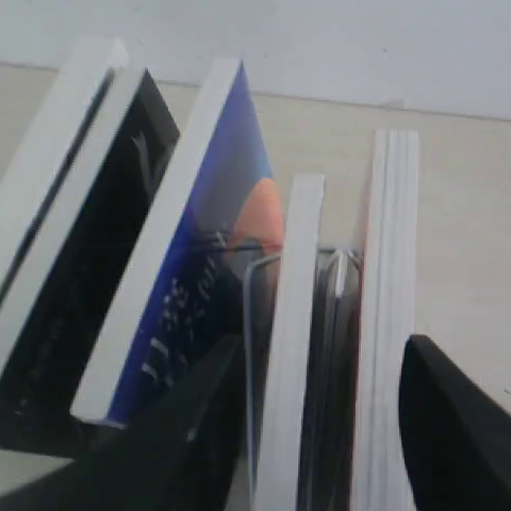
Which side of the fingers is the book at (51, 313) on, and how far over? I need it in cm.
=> Seen from the wrist camera, the book at (51, 313) is offset from the fingertips by 8.9 cm to the left.
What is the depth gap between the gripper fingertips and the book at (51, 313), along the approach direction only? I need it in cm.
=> The approach depth from the fingertips to the book at (51, 313) is about 5.1 cm.
